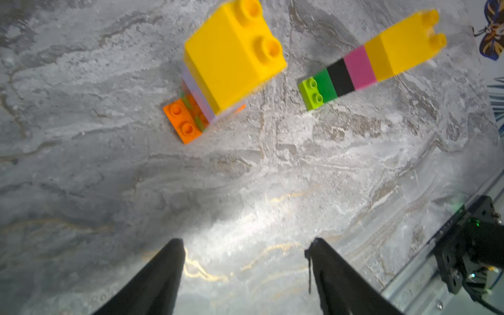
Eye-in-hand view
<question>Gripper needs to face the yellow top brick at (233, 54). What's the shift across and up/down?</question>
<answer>left by 0.6 centimeters, up by 8.8 centimeters</answer>
